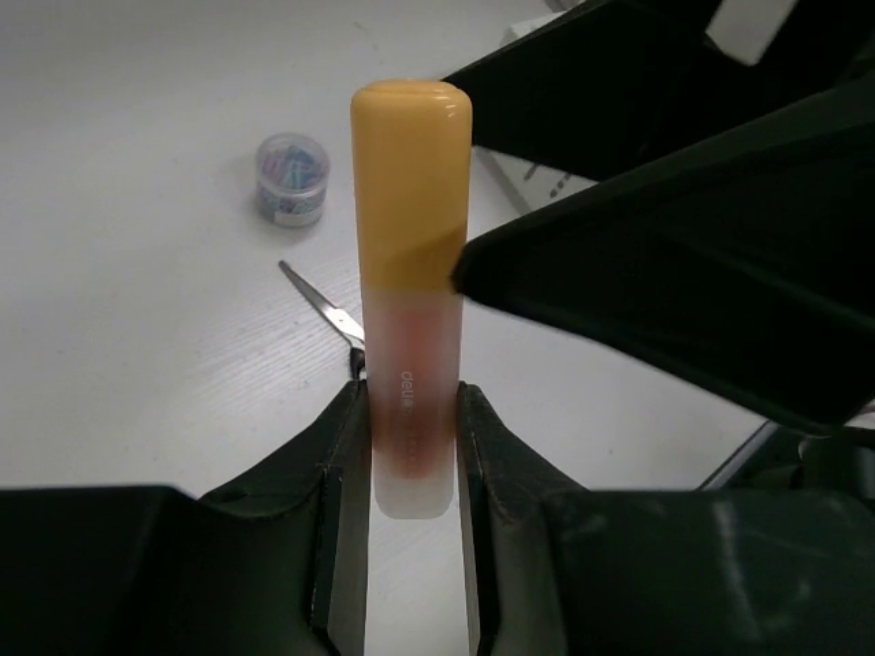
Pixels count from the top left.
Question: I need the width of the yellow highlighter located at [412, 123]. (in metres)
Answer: It's about 0.022 m across.

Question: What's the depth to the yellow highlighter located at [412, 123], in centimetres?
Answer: Somewhere near 9.9 cm.

